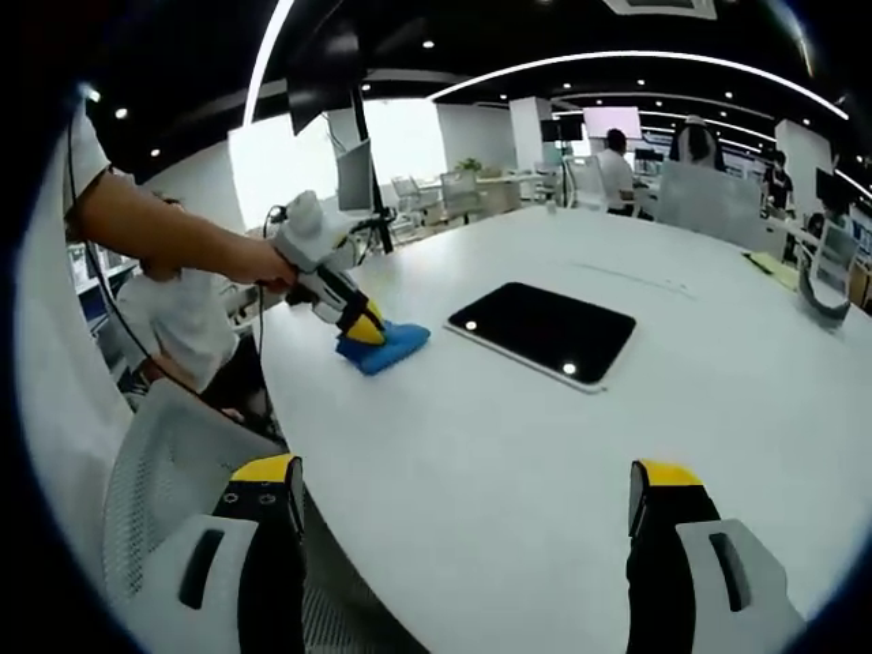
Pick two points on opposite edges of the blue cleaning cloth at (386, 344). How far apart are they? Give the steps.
Actual span ≈ 11.3 cm
Edge pixels: (346, 359), (428, 330)
Span in pixels = √((428 − 346)² + (359 − 330)²) = 87 px
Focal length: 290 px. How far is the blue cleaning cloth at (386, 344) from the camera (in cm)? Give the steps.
Distance = focal length × actual span / span in pixels = 290 × 11.3 / 87 = 37.7 cm
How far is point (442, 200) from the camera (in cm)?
418.5
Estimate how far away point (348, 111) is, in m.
3.53
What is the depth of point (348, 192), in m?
0.95
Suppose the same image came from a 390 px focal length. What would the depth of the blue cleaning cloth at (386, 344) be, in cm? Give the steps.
Distance = focal length × actual span / span in pixels = 390 × 11.3 / 87 = 50.7 cm
